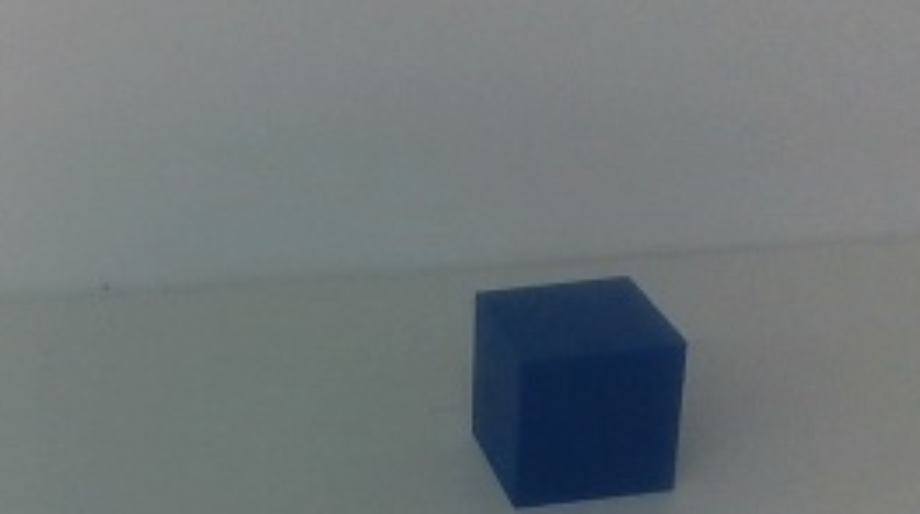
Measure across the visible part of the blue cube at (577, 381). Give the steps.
Physical size ≈ 6.5 cm
Edges: (568, 286), (590, 498)
Size in pixels = √((590 - 568)² + (498 - 286)²) = 213 px
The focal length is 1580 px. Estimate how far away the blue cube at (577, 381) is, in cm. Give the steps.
Distance = focal length · physical size / size in pixels = 1580 · 6.5 / 213 = 48.2 cm
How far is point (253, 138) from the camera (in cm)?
60.0
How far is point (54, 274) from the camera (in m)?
0.62
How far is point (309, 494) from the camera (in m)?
0.49
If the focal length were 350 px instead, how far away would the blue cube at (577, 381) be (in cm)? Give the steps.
Distance = focal length · physical size / size in pixels = 350 · 6.5 / 213 = 10.7 cm
